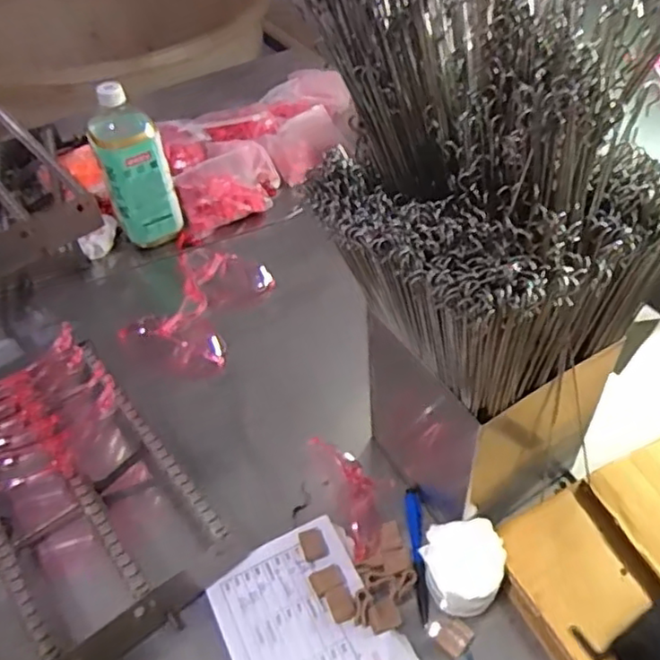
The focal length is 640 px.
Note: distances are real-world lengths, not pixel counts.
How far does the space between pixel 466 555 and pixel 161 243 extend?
1.998 ft

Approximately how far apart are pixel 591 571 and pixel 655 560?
5.4 centimetres

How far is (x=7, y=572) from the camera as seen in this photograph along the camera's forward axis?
0.55 m

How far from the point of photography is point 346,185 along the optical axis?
0.47 m

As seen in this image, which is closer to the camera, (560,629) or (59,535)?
(560,629)

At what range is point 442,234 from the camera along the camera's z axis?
1.301 ft

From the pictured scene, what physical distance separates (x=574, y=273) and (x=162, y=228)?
25.97 inches

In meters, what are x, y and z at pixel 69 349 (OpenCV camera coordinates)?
(-0.264, 0.019, 0.662)

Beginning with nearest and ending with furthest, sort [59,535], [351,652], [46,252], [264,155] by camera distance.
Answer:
1. [351,652]
2. [59,535]
3. [46,252]
4. [264,155]

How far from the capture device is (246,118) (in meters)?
0.99

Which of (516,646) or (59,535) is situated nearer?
(516,646)

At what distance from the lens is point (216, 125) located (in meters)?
1.00

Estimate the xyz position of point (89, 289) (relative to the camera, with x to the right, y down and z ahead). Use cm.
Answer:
(-33.2, -5.7, 89.8)

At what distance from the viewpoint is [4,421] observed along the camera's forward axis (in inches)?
25.40

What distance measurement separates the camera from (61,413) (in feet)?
2.11

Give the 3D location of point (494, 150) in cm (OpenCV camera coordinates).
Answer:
(10.1, -11.1, 38.4)

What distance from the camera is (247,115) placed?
38.73 inches

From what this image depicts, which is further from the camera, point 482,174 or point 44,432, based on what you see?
point 44,432

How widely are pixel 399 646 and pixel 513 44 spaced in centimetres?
47.3

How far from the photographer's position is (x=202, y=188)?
3.083 feet

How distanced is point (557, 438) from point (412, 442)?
0.488 feet

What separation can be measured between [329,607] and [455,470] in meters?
0.19

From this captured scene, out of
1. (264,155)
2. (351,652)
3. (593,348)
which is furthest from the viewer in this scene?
(264,155)
